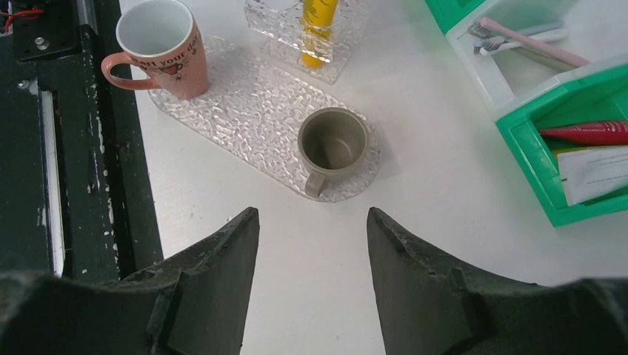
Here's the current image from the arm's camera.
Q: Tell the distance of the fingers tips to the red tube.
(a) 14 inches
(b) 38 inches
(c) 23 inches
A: (a) 14 inches
